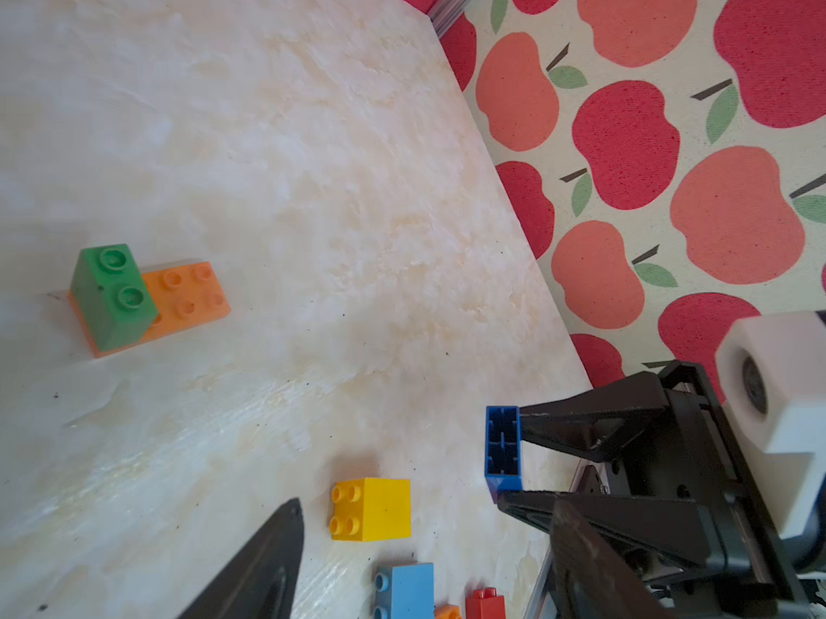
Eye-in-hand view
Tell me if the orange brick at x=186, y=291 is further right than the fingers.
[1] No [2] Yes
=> 1
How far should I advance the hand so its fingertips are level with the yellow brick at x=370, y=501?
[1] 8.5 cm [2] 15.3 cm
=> 1
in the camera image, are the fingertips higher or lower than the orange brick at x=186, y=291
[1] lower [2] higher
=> 1
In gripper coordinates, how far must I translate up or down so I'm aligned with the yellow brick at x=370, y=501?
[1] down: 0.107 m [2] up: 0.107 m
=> 1
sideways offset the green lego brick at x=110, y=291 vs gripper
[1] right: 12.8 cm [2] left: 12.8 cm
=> 2
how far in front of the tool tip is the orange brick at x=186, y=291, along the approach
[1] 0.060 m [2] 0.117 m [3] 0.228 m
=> 2
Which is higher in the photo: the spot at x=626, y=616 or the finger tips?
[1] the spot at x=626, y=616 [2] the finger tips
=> 2
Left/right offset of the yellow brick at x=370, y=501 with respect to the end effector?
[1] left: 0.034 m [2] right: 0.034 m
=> 1
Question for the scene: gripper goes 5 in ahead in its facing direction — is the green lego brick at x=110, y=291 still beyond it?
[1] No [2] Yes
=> 1
